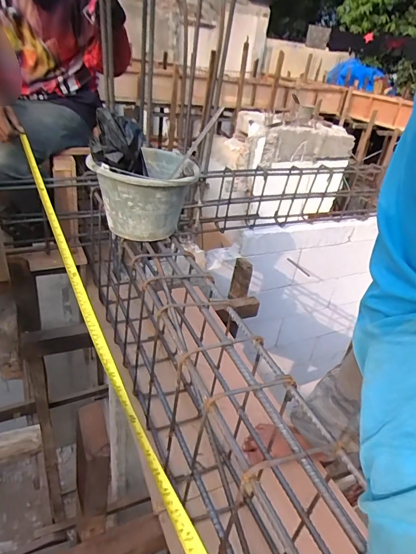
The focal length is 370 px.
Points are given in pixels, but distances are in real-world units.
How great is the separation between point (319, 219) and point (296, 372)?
1.00 m

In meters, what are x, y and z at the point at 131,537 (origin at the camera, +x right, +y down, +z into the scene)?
(-0.139, 0.469, 0.671)

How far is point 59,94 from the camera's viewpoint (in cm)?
135.5

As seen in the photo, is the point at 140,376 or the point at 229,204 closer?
the point at 140,376

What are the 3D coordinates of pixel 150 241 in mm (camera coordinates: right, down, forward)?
(-138, -86, 887)

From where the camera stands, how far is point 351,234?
1.81 m

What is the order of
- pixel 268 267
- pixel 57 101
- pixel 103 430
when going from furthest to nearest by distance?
pixel 268 267 > pixel 57 101 > pixel 103 430

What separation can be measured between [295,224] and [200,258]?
1.537ft

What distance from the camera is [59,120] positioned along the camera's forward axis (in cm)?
133.1

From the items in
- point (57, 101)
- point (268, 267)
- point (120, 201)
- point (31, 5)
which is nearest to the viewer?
point (120, 201)

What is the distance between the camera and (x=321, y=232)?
5.674 ft

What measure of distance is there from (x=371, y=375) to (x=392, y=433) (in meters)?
0.04

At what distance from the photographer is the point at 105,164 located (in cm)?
77.0

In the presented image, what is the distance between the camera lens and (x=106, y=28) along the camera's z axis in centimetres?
105.2

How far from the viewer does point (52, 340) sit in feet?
3.58

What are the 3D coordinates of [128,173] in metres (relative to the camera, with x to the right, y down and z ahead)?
(-0.163, -0.212, 0.761)

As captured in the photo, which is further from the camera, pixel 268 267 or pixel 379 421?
pixel 268 267

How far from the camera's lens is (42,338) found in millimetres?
1092

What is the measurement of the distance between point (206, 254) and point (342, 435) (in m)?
0.95

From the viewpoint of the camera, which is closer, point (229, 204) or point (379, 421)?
point (379, 421)

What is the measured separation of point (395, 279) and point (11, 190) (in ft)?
3.83

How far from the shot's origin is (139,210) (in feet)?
2.67

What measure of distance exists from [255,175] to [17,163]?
0.84 metres
